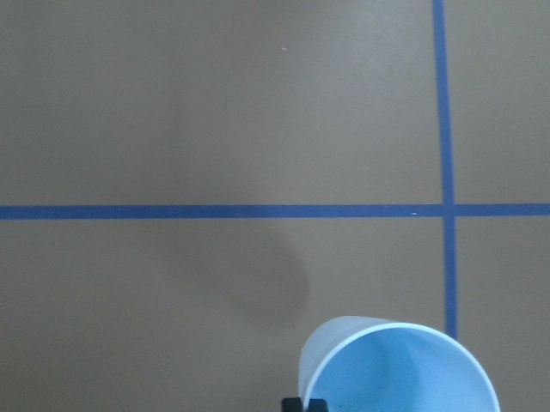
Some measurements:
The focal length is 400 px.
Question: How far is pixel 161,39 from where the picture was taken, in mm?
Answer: approximately 305mm

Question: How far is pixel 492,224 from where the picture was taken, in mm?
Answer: approximately 322mm

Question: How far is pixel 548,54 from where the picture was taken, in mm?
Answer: approximately 339mm

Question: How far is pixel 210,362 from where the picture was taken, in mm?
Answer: approximately 291mm

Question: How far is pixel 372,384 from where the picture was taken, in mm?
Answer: approximately 241mm

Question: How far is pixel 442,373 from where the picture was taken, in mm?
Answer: approximately 211mm

